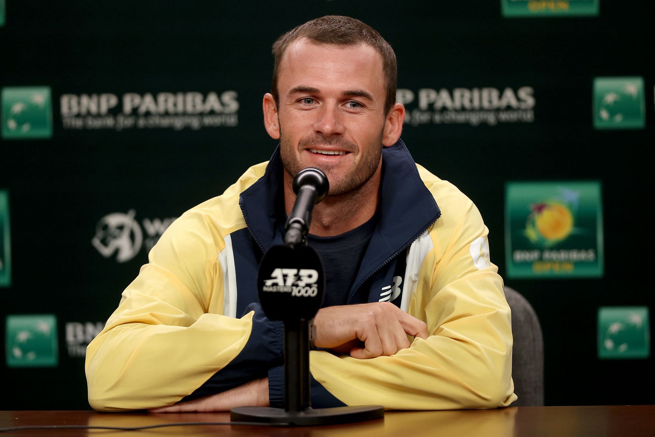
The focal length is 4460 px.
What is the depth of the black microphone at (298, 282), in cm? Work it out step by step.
Opposite edges: (299, 171), (361, 422)
Real span across the view: about 33.3 cm
Span in pixels = sqrt((361 - 299)^2 + (422 - 171)^2) = 259 px
Distance = focal length * real span / span in pixels = 4460 * 33.3 / 259 = 573.4 cm
